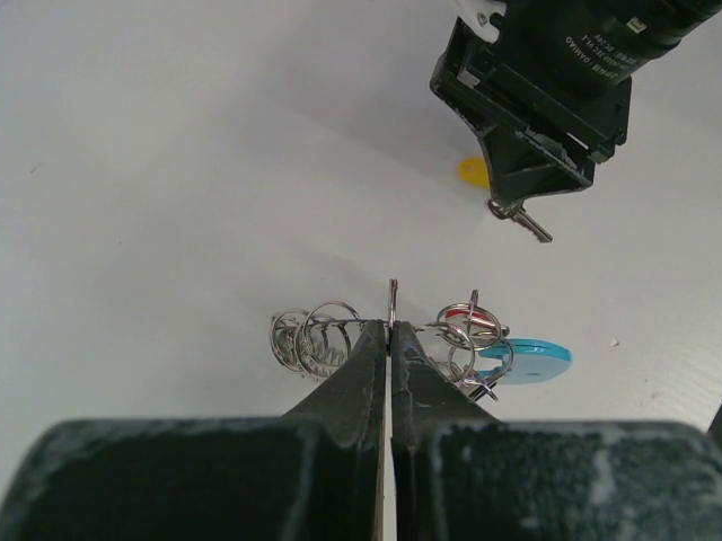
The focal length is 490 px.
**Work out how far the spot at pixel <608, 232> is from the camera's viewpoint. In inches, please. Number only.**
12.8

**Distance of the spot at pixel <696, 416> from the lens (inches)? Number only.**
11.0

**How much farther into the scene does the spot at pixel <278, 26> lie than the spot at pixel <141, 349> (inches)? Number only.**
3.2

